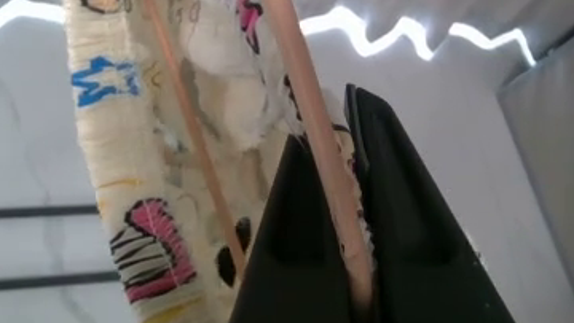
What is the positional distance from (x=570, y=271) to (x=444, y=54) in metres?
0.67

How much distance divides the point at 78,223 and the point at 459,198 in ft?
3.01

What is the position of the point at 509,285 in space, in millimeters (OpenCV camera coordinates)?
(547, 304, 1293)

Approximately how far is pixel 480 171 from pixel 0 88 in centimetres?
119.7

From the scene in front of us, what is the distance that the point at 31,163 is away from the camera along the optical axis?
111.6 centimetres

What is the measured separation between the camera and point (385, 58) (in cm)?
144.4

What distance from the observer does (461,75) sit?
4.891ft

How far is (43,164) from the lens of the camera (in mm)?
1120

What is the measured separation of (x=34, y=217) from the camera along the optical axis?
42.45 inches

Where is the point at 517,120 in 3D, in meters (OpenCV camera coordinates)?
(0.662, -0.120, 1.474)

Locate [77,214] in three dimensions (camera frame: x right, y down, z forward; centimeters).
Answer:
(-43.6, 10.7, 109.9)

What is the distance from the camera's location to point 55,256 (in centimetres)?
106.2

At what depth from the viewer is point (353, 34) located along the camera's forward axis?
1427mm

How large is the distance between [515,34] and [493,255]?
67.4cm

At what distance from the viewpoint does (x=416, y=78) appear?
1446 mm

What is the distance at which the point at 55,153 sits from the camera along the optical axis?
1133mm
